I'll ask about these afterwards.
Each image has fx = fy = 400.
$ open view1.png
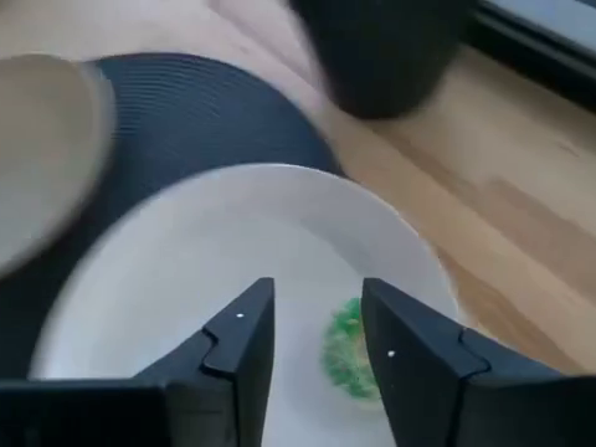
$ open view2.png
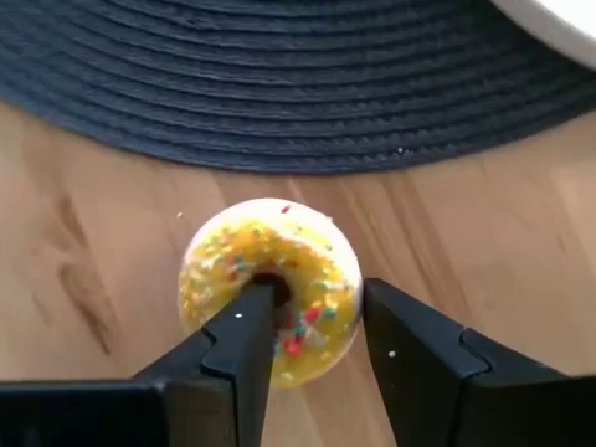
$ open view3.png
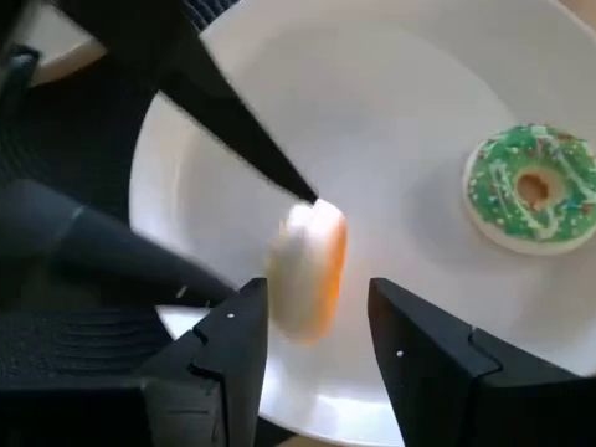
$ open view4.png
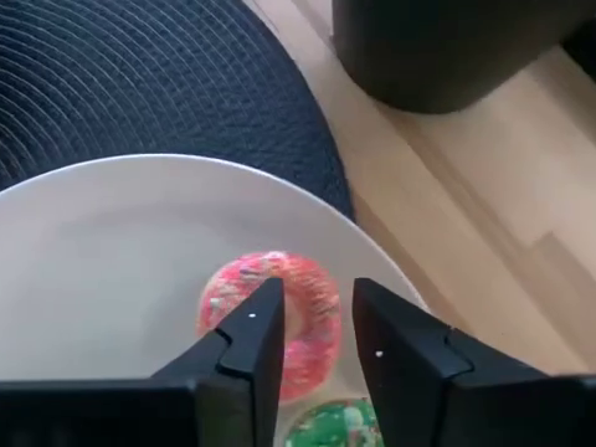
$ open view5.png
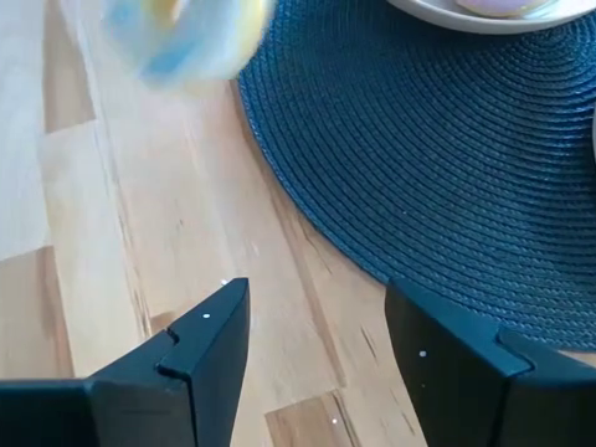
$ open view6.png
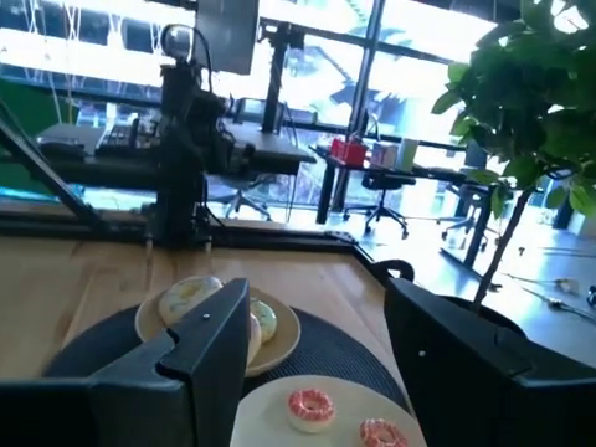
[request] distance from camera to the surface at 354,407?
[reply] 41.7 centimeters
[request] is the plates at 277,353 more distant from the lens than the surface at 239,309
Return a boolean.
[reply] True
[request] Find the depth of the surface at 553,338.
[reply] 243.0 centimeters
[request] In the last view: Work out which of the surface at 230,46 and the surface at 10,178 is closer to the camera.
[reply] The surface at 230,46
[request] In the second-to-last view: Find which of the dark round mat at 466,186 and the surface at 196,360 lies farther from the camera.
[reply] The dark round mat at 466,186
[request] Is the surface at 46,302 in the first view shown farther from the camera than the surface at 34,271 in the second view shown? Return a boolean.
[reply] True
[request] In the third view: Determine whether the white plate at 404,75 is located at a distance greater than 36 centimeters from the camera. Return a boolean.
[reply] False
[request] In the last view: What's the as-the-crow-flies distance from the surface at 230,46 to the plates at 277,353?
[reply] 91.4 centimeters
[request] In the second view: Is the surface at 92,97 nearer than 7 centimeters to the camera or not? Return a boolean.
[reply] False
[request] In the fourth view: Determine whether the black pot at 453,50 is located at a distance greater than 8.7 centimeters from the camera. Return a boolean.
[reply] True
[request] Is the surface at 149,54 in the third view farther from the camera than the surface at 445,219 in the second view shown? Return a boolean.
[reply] False
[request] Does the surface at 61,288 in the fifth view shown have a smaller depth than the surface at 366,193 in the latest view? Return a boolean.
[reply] True
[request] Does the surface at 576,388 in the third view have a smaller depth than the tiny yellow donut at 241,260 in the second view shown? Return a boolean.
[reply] True
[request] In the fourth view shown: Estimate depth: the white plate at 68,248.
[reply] 14.1 centimeters
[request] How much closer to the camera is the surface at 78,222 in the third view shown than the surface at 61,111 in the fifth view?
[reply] 13.7 centimeters
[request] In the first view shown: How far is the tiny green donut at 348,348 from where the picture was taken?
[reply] 17.6 centimeters
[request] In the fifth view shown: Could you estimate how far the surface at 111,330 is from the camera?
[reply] 21.1 centimeters
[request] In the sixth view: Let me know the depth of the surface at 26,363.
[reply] 40.5 centimeters
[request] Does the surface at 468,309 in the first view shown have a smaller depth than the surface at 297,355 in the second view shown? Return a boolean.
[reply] False
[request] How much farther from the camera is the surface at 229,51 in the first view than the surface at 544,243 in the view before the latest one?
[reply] 9.5 centimeters
